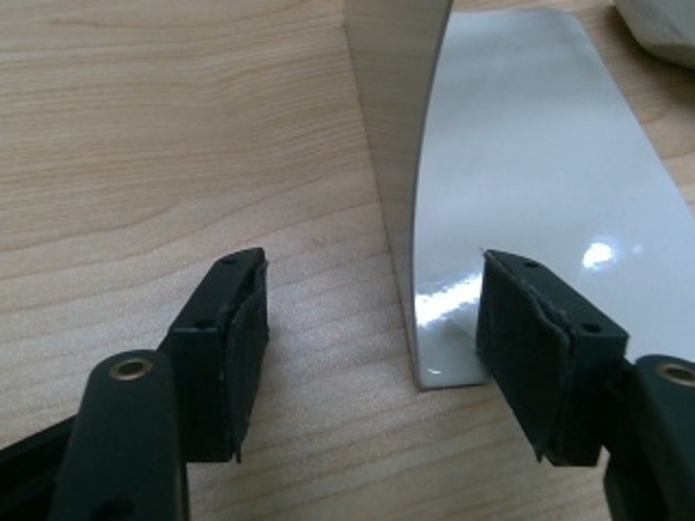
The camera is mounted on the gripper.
what is distance of point (550,100) to the camera
No need to be exact.
Answer:
16cm.
How far is point (646,276) from me, looking through this camera? No need to be exact.
Answer:
12cm.
What's the distance between point (646,276) and point (222,496)? No need to be exact.
Answer:
11cm.
How far off is point (222,496) from whoever took this picture? No need to be exact.
Answer:
9cm.
So how far away from us is point (654,150) in this picture? No need to be exact.
Answer:
15cm.
